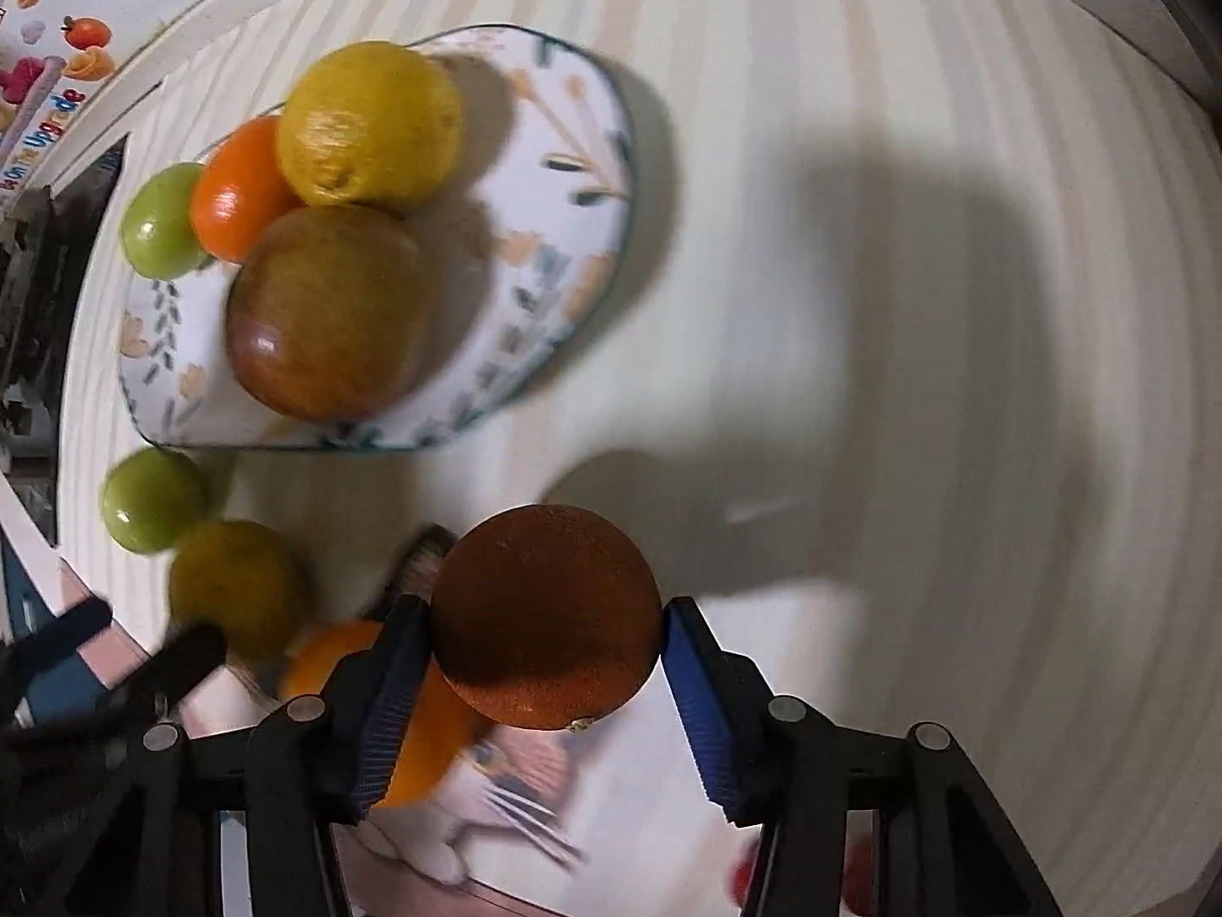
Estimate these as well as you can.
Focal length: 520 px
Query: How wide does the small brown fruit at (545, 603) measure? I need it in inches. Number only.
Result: 1.9
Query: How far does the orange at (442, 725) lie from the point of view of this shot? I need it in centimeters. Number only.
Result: 13.9
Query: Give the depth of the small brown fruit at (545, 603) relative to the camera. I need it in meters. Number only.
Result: 0.099
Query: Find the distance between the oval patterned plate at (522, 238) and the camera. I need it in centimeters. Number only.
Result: 15.1
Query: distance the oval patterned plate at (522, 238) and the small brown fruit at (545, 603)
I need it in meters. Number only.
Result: 0.111
